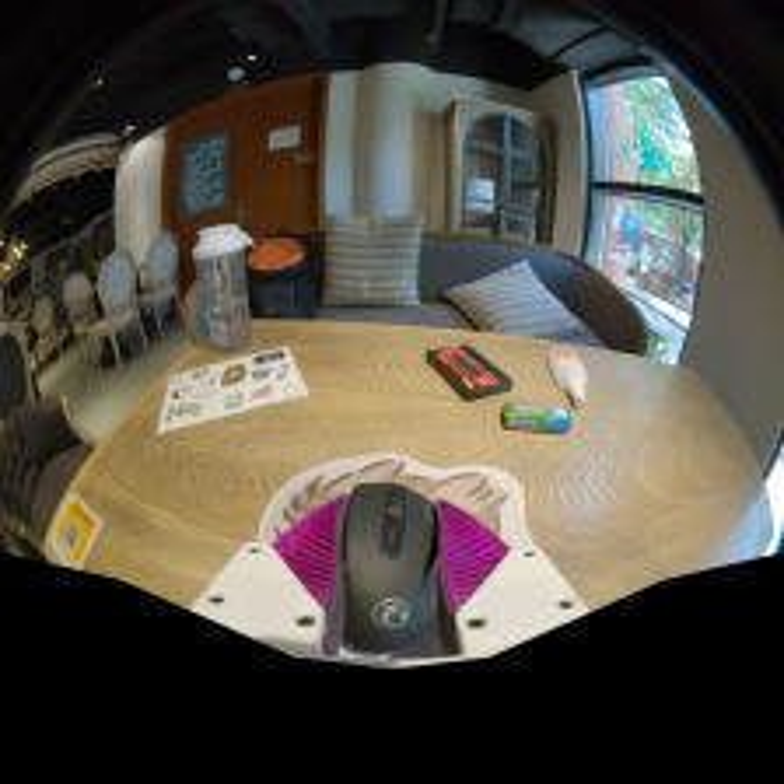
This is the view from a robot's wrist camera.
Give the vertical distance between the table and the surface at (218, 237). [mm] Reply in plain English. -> Relative to the table, the height of the surface at (218, 237) is 206 mm.
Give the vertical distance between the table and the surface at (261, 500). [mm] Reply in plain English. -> The surface at (261, 500) is 0 mm above the table.
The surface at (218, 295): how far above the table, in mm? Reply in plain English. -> The surface at (218, 295) is 110 mm above the table.
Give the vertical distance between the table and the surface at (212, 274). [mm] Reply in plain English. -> Measured up from the table, the surface at (212, 274) is at 148 mm.
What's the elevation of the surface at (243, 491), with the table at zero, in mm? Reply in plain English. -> Measured up from the table, the surface at (243, 491) is at 0 mm.
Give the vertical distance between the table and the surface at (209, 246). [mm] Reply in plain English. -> Measured up from the table, the surface at (209, 246) is at 195 mm.
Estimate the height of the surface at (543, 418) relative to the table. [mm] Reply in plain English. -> Measured up from the table, the surface at (543, 418) is at 18 mm.
